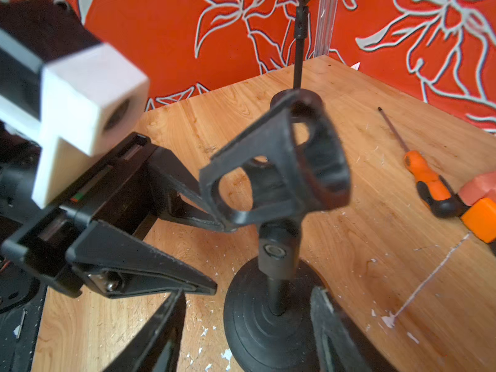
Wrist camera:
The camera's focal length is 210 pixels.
How far off is the orange screwdriver located at (439, 197) from whoever took this picture, in centimeters?
Answer: About 25.9 cm.
If I wanted my jaws lined up with the orange screwdriver located at (439, 197), how far would I slide sideways, in centimeters?
Answer: Right by 23.4 cm.
